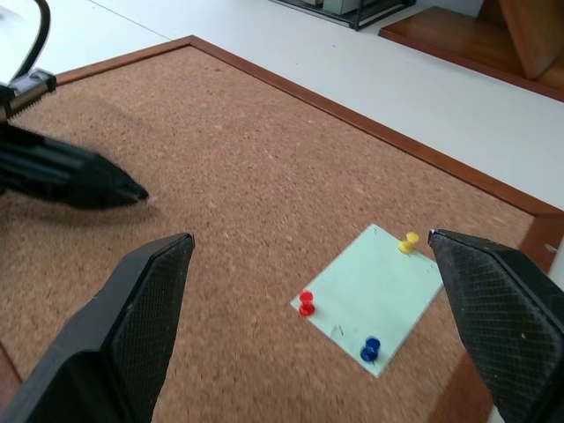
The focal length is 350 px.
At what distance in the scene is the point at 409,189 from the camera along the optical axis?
23.1 cm

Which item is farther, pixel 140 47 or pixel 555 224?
pixel 140 47

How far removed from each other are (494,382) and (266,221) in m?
0.14

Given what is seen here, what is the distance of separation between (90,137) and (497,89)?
39.8cm

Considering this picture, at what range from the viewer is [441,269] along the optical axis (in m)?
0.10

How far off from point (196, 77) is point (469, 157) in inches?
9.80

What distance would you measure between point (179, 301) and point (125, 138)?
197 mm

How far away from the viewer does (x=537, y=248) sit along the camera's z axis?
0.655ft

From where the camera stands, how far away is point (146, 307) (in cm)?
7.0

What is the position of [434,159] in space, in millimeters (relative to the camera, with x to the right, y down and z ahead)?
(115, -38, 253)

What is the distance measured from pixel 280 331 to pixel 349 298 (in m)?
0.04

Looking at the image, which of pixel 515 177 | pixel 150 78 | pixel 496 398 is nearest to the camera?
pixel 496 398

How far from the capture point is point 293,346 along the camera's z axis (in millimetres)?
153

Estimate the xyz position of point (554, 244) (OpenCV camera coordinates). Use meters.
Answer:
(0.163, 0.019, 0.201)

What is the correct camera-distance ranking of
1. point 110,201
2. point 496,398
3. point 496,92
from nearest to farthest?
point 496,398
point 110,201
point 496,92

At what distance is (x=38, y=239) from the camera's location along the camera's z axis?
0.18m

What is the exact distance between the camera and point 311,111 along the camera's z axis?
0.962ft

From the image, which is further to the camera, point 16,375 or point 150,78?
point 150,78

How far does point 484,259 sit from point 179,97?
0.910 feet

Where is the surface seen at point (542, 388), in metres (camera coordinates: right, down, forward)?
(0.047, 0.031, 0.060)

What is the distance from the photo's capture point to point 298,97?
12.06 inches

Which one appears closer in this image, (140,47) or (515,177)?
(515,177)

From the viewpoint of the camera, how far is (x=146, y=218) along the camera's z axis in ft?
0.66
